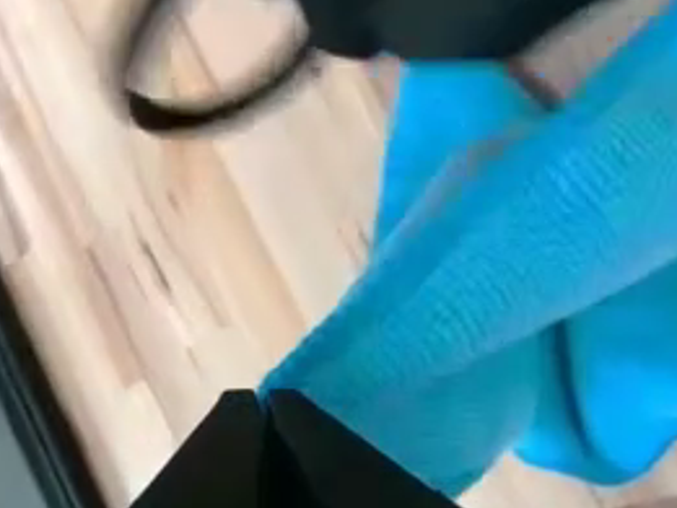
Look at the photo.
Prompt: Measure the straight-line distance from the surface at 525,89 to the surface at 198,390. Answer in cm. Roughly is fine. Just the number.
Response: 25

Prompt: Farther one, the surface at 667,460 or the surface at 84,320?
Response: surface at 84,320

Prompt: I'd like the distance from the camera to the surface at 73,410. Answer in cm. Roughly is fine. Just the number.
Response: 56

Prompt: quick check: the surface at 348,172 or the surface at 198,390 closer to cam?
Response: surface at 348,172

